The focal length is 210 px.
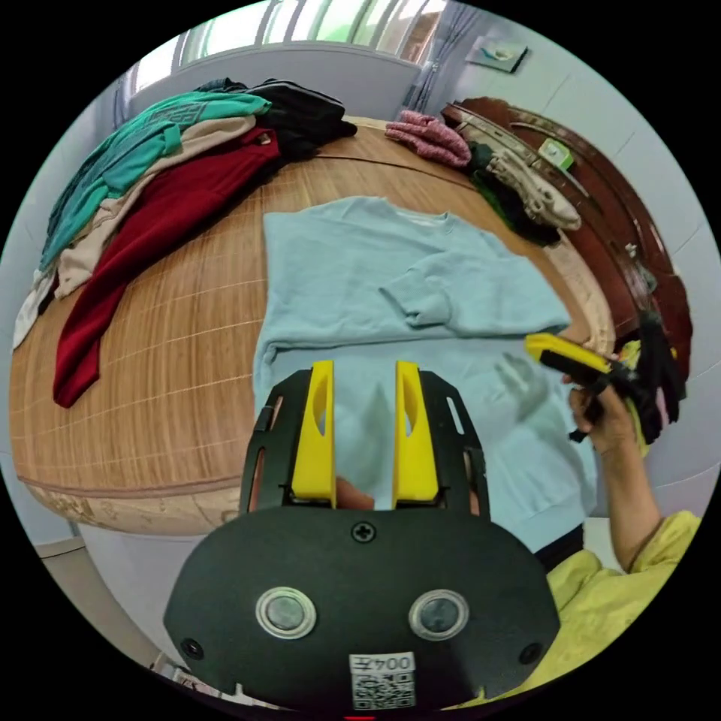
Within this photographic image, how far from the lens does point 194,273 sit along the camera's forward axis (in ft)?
0.971

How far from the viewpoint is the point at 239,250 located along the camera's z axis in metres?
0.332

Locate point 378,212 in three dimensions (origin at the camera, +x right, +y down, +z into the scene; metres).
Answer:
(0.040, -0.371, 0.433)

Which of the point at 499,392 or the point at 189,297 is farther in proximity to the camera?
the point at 499,392

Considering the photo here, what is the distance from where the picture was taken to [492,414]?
33.5cm

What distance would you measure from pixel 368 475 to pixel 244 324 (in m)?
0.282

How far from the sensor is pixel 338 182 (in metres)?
0.474

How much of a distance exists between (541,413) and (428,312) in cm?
35.7

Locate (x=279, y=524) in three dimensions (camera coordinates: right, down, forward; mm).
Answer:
(-23, 44, 47)

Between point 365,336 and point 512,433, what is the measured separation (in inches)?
13.43

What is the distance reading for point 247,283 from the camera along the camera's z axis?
314 millimetres

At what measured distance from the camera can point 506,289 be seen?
0.467m

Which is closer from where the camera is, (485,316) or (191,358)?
(191,358)

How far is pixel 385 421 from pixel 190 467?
0.914ft

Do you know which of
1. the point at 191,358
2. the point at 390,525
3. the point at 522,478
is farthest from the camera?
the point at 522,478

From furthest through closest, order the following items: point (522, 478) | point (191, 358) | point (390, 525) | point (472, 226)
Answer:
1. point (472, 226)
2. point (522, 478)
3. point (191, 358)
4. point (390, 525)

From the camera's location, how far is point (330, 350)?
0.298 meters

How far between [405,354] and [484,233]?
1.747ft

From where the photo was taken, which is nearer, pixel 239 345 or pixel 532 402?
pixel 239 345

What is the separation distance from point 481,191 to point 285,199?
37.26 inches

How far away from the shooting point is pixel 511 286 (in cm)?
47.9

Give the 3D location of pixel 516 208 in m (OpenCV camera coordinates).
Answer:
(0.667, -0.687, 0.614)

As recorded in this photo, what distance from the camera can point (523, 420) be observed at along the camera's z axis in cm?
35.8
